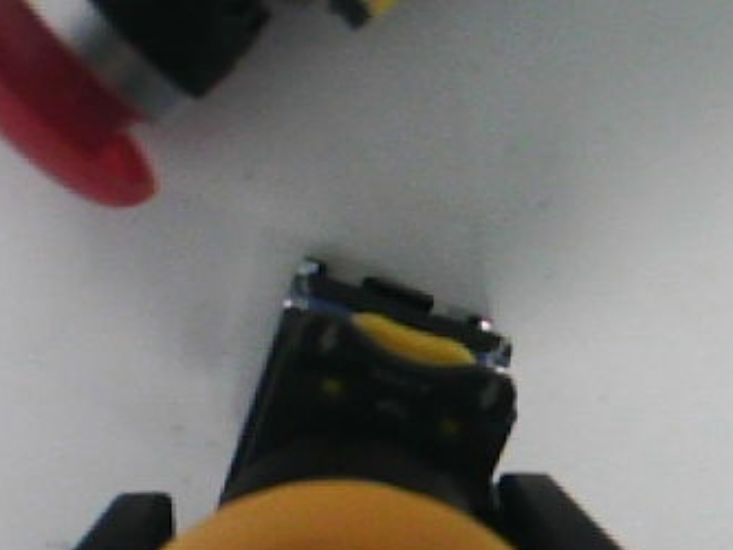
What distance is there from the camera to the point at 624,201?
0.161 meters

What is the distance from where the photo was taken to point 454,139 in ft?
0.525

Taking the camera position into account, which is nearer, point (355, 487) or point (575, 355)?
point (355, 487)

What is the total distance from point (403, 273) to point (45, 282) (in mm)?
55

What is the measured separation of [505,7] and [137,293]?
2.76 inches

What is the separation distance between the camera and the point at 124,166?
13.2 cm

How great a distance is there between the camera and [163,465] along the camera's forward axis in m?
0.174

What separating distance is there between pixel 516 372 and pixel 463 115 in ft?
0.137

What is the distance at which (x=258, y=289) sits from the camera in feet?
0.544

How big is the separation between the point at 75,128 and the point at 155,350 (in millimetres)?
56

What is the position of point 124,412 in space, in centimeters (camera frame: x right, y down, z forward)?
(-3.9, 2.2, 17.3)

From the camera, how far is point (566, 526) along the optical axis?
0.337 feet

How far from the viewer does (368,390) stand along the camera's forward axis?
0.126 meters

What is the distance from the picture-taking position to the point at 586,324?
167mm

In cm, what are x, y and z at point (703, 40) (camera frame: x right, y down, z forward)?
(4.8, -3.3, 15.4)

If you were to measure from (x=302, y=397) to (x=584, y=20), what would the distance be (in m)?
0.069

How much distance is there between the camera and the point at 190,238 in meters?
0.164

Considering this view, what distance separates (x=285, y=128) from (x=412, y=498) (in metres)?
0.082

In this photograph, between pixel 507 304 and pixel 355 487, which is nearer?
pixel 355 487

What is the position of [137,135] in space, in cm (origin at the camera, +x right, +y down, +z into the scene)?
(-3.4, -2.1, 15.9)

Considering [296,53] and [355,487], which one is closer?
[355,487]
